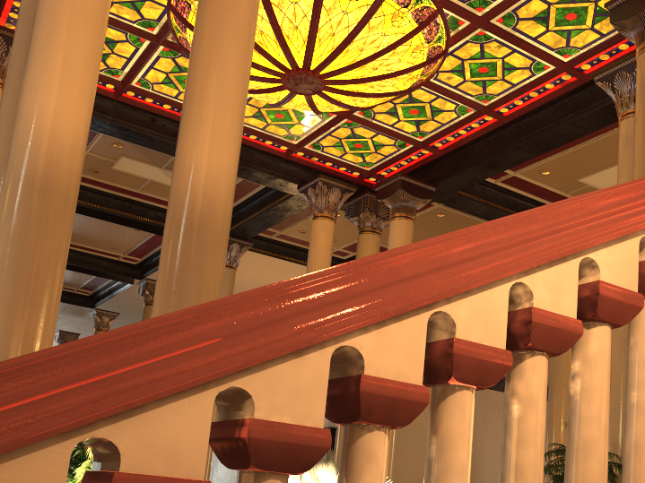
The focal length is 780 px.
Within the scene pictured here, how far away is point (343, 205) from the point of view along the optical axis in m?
12.5

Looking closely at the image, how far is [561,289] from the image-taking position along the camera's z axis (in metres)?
1.07

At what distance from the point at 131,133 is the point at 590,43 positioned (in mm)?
5865

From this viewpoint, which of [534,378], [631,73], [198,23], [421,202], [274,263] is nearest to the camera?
[534,378]

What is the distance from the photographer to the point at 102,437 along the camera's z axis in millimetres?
701

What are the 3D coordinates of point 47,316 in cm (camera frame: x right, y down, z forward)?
(-129, 36, 370)

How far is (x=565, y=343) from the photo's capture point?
41.4 inches

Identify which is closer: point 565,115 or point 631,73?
point 631,73

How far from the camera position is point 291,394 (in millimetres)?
811

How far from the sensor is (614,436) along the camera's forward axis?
276 inches

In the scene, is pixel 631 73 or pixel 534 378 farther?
pixel 631 73

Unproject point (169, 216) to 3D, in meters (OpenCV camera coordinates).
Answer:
(-0.82, -0.13, 4.27)

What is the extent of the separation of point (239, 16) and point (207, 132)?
0.73m

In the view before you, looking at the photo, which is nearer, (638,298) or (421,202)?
(638,298)

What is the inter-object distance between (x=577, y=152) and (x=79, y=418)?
10.8 meters

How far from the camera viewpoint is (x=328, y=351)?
847 millimetres

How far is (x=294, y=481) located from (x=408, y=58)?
548 centimetres

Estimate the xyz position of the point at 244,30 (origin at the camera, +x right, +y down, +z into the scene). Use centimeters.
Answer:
(-45, -117, 463)

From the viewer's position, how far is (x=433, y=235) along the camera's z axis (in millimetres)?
14249

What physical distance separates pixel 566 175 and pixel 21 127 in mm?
9013

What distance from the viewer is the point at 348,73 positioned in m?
8.43

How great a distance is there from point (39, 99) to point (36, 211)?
561 millimetres

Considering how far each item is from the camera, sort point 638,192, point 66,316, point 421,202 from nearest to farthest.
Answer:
point 638,192
point 421,202
point 66,316
